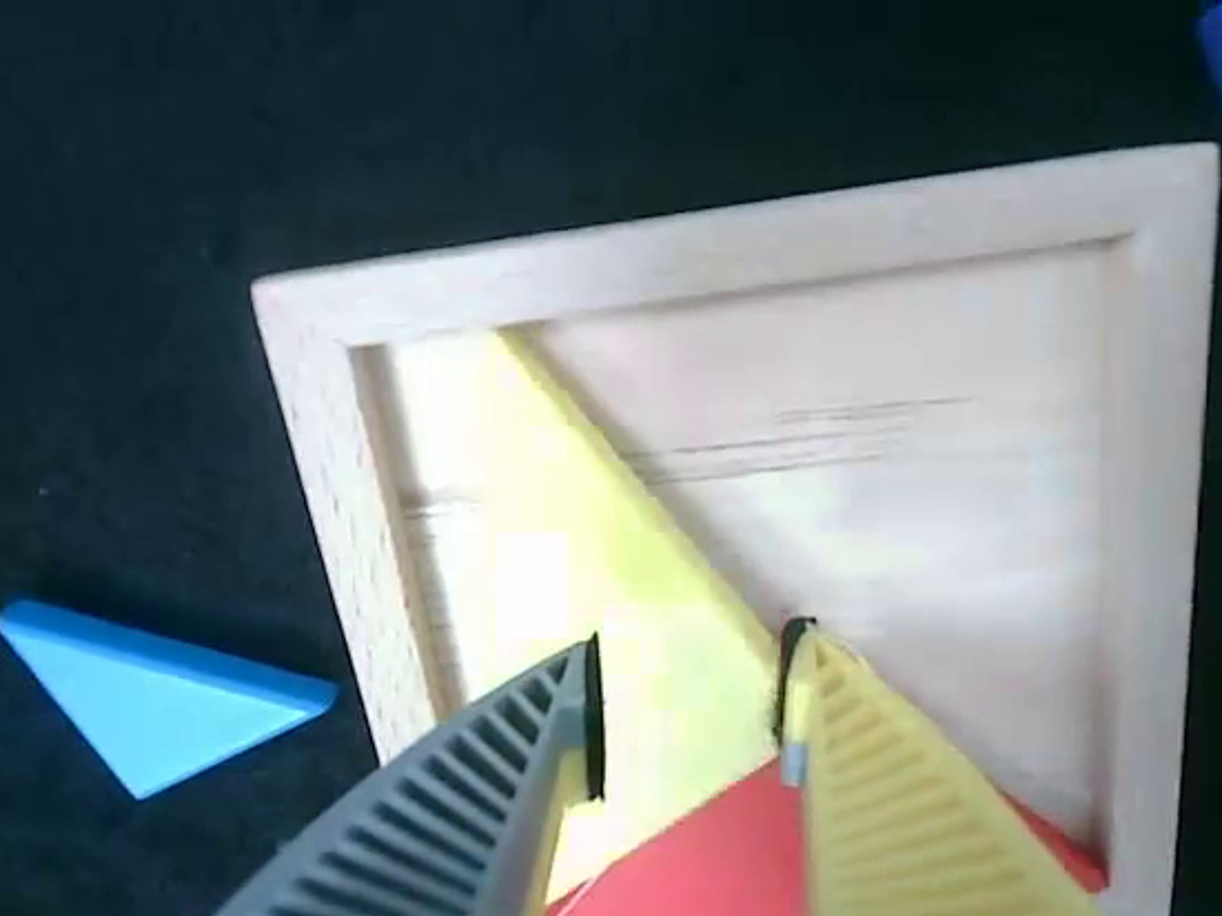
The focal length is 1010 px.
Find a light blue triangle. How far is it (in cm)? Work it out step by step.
Location: (154, 695)
Edge pixels: (128, 790), (171, 638)
Apparent span = sqrt((171 - 128)^2 + (790 - 638)^2) = 158 px
Real span ≈ 2.5 cm
Depth = focal length * real span / apparent span = 1010 * 2.5 / 158 = 16.0 cm
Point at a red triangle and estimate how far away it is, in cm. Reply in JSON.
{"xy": [697, 852], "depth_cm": 15.7}
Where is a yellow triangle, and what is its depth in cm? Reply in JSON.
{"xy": [522, 557], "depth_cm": 14.2}
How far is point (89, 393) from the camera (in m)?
0.136
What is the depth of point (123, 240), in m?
0.128
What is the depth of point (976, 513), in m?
0.136
